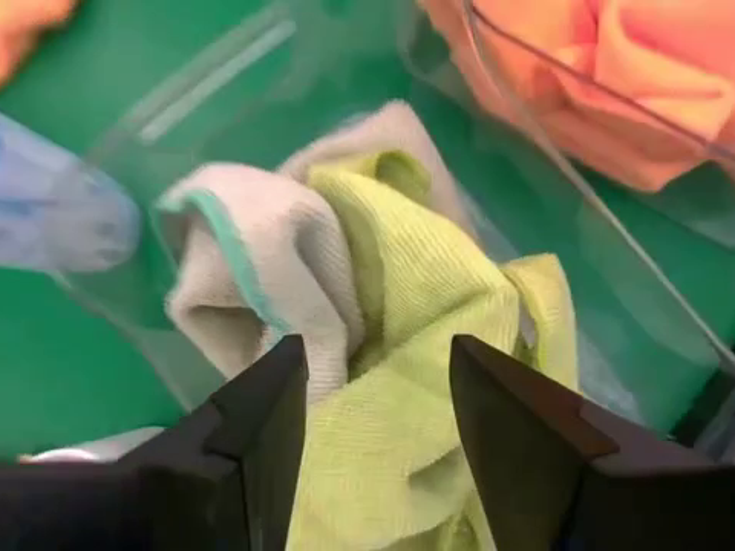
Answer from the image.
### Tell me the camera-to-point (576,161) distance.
Roughly 27.1 centimetres.

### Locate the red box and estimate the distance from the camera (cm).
I can't spot any red box.

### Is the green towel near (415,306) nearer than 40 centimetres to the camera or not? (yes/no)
Yes.

